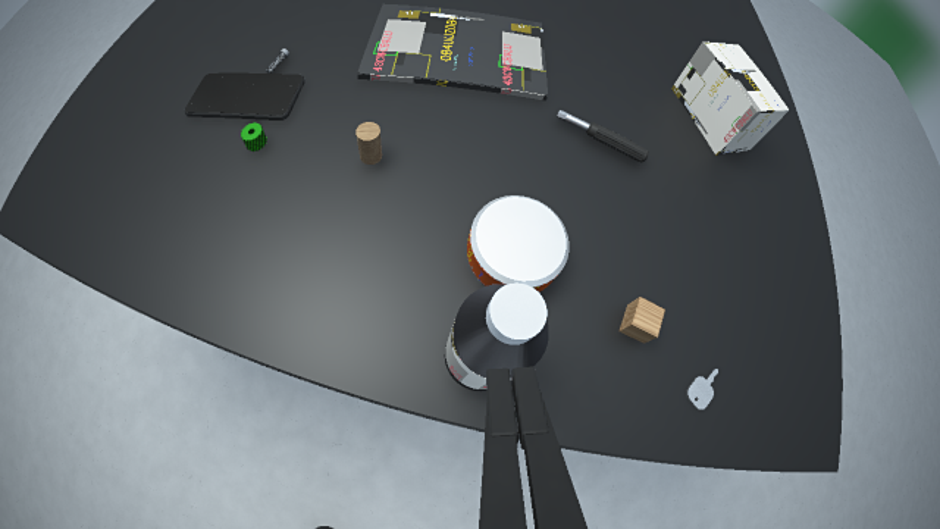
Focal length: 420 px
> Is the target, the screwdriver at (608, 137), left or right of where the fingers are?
The answer is right.
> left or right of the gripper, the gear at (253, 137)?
The gear at (253, 137)? left.
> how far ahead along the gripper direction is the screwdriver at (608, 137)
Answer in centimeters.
The screwdriver at (608, 137) is 34 centimeters ahead.
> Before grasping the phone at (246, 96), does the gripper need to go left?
Yes
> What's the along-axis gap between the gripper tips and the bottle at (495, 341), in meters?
Something like 0.08 meters.
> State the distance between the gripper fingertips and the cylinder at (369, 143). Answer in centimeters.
About 29 centimeters straight-line.
